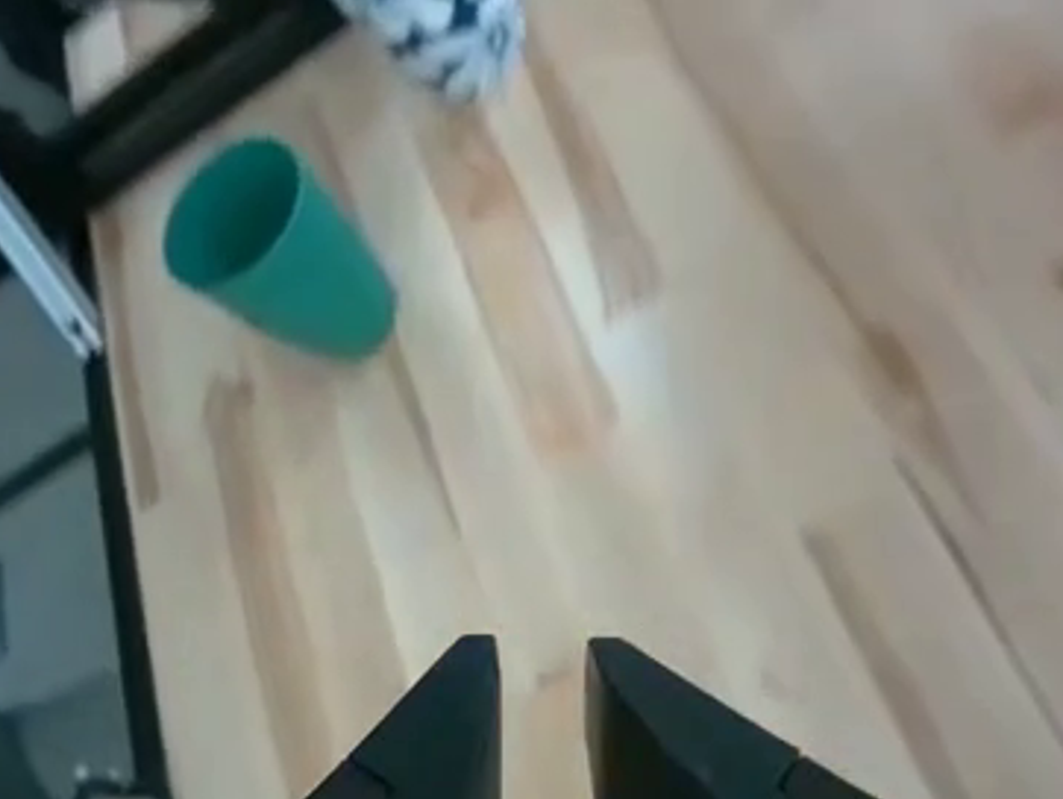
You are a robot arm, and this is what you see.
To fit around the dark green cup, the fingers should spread 66 millimetres.
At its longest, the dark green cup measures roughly 113 millimetres.
